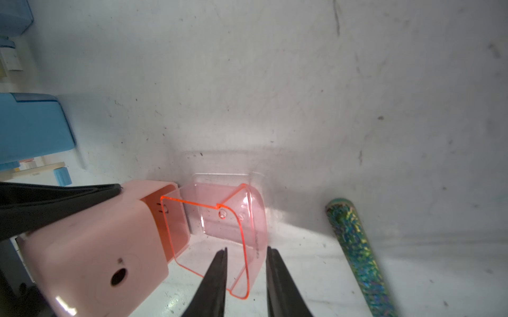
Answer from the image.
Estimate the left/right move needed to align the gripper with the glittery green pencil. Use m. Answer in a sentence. For the fingers to line up with the glittery green pencil, the hand should shift 0.057 m to the right.
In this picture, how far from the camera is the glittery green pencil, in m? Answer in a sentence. The camera sees the glittery green pencil at a depth of 0.093 m.
